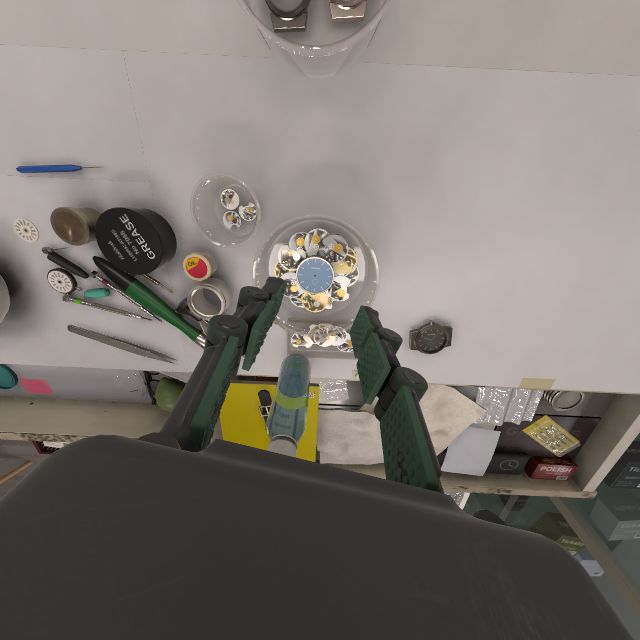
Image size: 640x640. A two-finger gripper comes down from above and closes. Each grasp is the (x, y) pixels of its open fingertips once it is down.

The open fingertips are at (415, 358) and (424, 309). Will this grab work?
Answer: Yes

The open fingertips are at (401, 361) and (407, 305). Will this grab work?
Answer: No

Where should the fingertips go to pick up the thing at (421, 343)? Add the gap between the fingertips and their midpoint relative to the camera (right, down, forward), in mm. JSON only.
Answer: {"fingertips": [[418, 365], [443, 302]], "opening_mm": 83, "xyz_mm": [125, 18, 300]}

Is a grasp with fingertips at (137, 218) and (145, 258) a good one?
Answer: No

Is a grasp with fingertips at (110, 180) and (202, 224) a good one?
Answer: No

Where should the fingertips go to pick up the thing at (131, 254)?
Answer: [[123, 194], [163, 278]]

